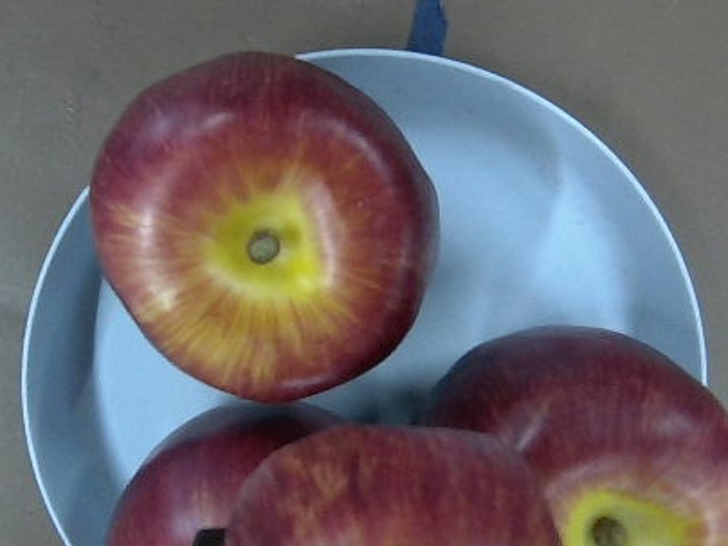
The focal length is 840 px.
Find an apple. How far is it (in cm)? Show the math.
Pixel: (263, 204)
Opposite edges: (177, 72), (354, 376)
Size in pixels = sqrt((354 - 177)^2 + (376 - 72)^2) = 352 px
True size: about 7.2 cm
Depth = focal length * true size / size in pixels = 840 * 7.2 / 352 = 17.2 cm
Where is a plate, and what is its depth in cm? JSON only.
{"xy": [555, 236], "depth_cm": 22.8}
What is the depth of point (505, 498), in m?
0.122
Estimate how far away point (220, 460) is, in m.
0.190
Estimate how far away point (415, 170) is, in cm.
17.2
